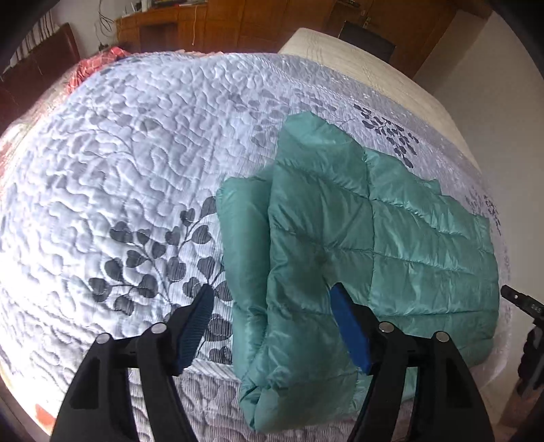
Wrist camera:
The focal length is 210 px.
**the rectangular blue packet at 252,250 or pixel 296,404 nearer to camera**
No rectangular blue packet visible.

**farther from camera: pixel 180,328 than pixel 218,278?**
Nope.

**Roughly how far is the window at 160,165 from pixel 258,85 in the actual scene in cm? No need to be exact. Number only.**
Not in this picture.

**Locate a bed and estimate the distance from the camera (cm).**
136,153, 20 cm

